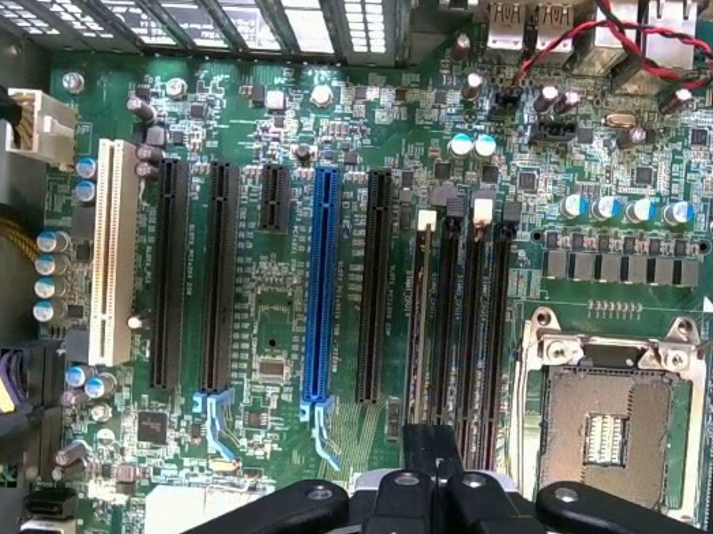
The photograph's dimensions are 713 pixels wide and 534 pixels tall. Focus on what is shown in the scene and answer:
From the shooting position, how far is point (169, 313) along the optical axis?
0.217m

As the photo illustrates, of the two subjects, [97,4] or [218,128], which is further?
[218,128]

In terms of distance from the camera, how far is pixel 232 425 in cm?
21.8

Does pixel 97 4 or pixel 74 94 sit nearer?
pixel 97 4

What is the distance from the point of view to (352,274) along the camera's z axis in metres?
0.215

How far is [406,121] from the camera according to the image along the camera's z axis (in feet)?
0.706

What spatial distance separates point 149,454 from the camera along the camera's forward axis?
0.723 ft

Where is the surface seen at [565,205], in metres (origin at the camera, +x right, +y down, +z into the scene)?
(0.080, -0.024, 0.202)

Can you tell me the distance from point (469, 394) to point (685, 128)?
0.446 ft

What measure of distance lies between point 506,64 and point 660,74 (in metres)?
0.056

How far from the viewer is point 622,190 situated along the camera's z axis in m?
0.208

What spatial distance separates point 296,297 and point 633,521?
0.151m

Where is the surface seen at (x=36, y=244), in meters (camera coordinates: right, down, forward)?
(-0.127, -0.009, 0.220)

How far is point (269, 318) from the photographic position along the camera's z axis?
0.716 feet

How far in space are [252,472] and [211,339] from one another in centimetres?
5.7

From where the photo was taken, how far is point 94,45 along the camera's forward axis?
219mm

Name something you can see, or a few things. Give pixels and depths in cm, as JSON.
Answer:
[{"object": "motherboard", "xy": [293, 311], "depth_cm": 21.7}, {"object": "open processor socket", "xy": [612, 427], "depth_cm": 20.6}]
